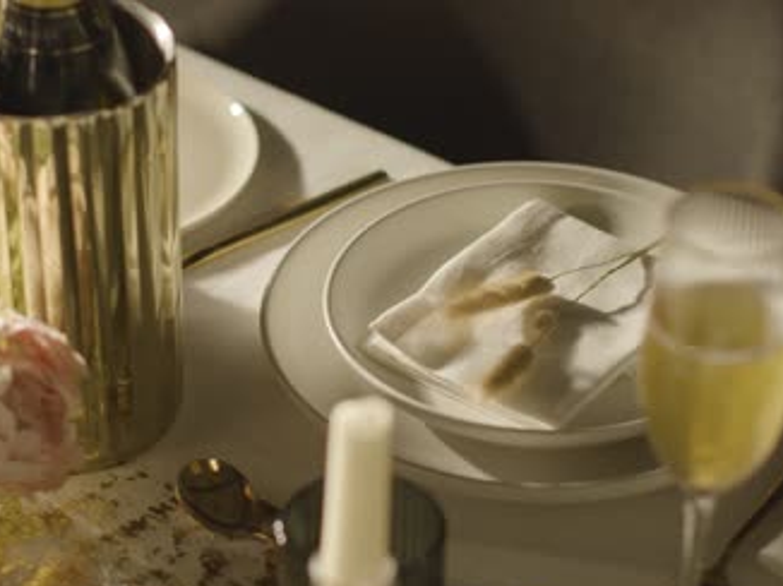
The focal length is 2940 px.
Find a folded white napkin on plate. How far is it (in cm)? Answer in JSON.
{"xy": [517, 327], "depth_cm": 148.0}
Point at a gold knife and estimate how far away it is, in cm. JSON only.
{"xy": [287, 219], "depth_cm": 161.2}
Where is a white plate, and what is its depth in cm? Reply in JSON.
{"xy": [416, 438], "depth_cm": 143.4}
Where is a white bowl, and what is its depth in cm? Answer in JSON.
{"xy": [440, 241], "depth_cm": 157.0}
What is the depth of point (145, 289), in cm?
141.7
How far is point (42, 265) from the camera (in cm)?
139.1
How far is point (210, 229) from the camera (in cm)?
160.2
